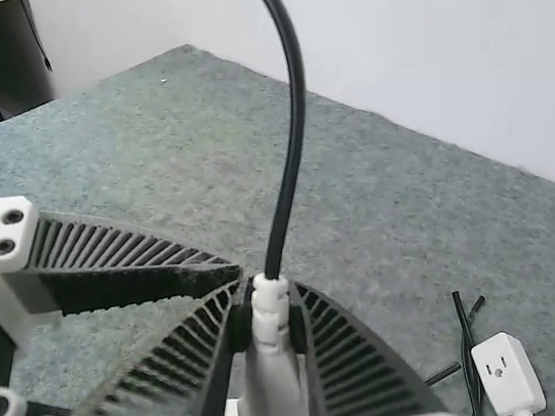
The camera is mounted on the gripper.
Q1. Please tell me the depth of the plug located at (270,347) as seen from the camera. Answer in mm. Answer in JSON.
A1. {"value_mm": 114}

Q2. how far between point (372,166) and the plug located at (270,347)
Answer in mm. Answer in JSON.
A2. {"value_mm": 399}

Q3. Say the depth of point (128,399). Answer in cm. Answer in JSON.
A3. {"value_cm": 8.2}

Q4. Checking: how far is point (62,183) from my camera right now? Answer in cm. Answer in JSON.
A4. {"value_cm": 49.0}

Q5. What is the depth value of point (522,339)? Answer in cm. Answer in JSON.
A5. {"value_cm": 33.8}

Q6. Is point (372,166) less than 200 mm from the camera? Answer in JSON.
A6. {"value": false}

